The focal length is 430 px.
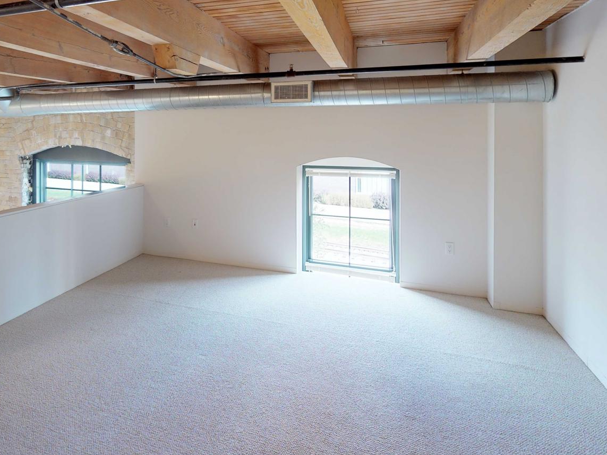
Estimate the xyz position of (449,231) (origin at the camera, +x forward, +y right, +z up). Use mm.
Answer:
(4852, 1376, -10)

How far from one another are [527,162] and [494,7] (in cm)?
203

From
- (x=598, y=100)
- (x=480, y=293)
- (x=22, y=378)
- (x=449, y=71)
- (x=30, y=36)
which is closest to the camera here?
(x=30, y=36)

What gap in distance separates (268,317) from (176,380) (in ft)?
4.18

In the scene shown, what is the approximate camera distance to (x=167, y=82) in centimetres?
314

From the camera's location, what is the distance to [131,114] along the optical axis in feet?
17.1

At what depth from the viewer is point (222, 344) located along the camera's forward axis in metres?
3.39

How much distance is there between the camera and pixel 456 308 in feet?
15.0

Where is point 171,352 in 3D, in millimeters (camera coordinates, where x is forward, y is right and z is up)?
(3179, -1038, -943)

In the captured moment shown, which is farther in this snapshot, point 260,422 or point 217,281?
point 217,281

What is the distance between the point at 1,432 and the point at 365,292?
11.4 feet

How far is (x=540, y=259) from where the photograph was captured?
4442 mm

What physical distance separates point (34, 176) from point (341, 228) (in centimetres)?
468

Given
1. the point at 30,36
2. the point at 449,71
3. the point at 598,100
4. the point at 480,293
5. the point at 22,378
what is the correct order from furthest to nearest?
1. the point at 480,293
2. the point at 449,71
3. the point at 598,100
4. the point at 22,378
5. the point at 30,36

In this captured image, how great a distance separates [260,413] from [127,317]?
66.2 inches

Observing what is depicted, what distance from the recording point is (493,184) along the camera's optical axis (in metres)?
4.40

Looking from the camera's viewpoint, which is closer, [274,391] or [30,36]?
[30,36]

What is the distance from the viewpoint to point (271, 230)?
5170mm

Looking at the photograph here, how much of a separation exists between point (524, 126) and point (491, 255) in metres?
1.23

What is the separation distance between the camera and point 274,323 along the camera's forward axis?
3876mm

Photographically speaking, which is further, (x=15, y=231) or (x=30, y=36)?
(x=15, y=231)

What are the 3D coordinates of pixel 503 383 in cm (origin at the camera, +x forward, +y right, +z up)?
(333, 123, -101)

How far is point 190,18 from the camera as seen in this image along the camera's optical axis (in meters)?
2.50
